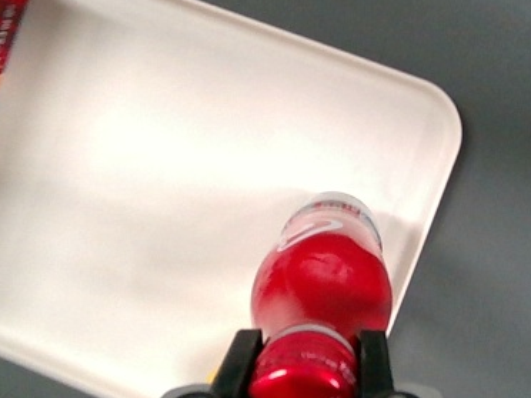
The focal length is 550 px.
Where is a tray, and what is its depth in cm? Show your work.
Position in the image: (162, 129)
Endpoints: (79, 388), (213, 7)
Apparent span = √((213 - 79)² + (388 - 7)²) = 404 px
True span ≈ 27.4 cm
Distance from the camera = focal length · true span / apparent span = 550 · 27.4 / 404 = 37.3 cm
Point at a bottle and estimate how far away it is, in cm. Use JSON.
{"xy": [323, 286], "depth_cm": 17.0}
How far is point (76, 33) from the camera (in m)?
0.374
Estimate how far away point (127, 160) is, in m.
0.371
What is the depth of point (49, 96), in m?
0.376
